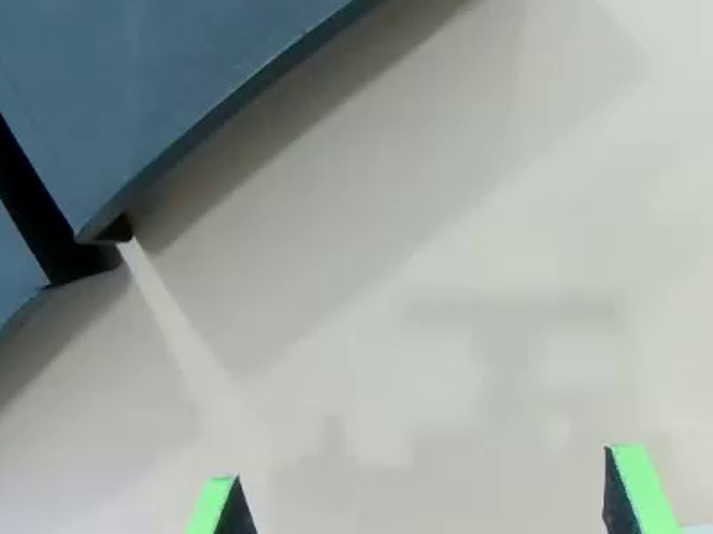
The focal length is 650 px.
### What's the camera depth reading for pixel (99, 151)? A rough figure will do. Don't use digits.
twenty-two centimetres

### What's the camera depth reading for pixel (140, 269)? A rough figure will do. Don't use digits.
twenty-eight centimetres

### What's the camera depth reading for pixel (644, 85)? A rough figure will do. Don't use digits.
twenty-four centimetres

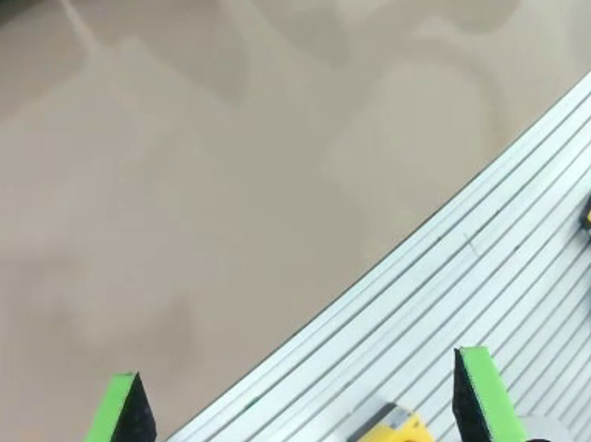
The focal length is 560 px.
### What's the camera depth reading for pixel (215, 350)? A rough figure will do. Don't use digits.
forty-four centimetres

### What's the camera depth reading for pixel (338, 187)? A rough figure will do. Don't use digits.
forty-nine centimetres

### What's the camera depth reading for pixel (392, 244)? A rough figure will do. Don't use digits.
fifty-one centimetres

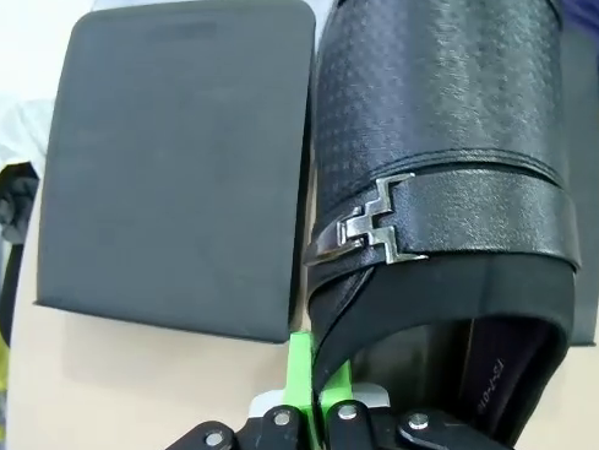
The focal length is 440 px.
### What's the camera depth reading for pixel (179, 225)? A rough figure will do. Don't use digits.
thirty-one centimetres

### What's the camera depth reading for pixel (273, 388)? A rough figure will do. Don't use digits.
thirty-five centimetres

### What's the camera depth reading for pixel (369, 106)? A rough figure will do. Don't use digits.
eleven centimetres

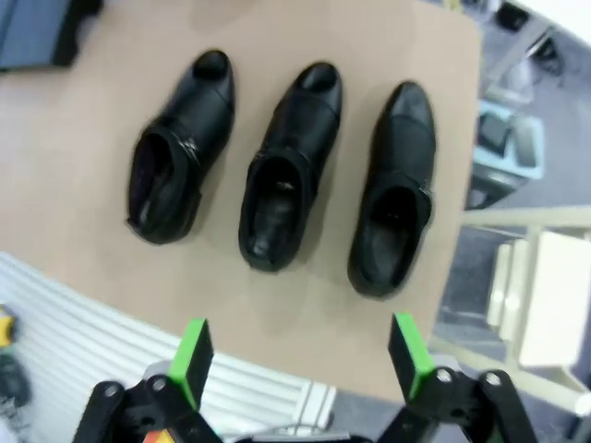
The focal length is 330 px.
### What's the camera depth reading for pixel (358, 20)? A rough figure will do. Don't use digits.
forty-three centimetres

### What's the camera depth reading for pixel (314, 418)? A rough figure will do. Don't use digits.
fifty-four centimetres

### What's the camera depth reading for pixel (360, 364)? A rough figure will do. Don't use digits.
forty-one centimetres

